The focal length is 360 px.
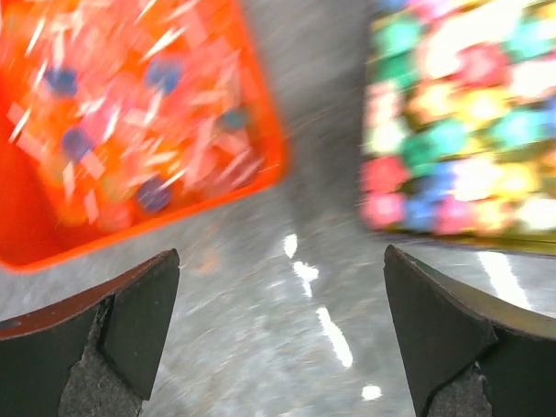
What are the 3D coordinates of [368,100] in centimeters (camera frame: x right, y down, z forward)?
(5.8, -6.9, 22.8)

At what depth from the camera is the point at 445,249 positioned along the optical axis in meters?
0.229

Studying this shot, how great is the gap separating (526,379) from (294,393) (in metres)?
0.221

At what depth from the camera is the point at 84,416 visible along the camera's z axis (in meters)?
0.081

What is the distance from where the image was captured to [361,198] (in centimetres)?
23.4

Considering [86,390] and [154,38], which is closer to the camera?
[86,390]

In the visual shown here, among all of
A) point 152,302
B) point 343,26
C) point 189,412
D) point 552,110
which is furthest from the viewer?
point 189,412

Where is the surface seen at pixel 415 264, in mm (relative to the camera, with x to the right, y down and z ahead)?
(47, 19, 120)

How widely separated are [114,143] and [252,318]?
0.154 metres

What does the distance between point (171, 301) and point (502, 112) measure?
199mm

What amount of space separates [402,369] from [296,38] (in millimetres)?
231

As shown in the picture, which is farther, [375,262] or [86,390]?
[375,262]

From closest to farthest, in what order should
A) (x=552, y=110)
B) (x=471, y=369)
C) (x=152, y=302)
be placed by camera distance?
(x=471, y=369) < (x=152, y=302) < (x=552, y=110)

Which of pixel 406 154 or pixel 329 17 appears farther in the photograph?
pixel 329 17

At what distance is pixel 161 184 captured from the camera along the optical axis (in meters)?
0.242

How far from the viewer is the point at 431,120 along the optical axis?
0.668 feet

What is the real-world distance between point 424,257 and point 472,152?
0.236ft

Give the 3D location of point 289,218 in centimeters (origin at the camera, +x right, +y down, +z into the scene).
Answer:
(0.8, 0.7, 24.3)

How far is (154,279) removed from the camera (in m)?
0.122

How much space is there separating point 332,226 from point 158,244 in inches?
4.88

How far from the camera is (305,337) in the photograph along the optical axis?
248 mm

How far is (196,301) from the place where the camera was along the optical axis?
259 millimetres

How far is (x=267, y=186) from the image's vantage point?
23.3 centimetres
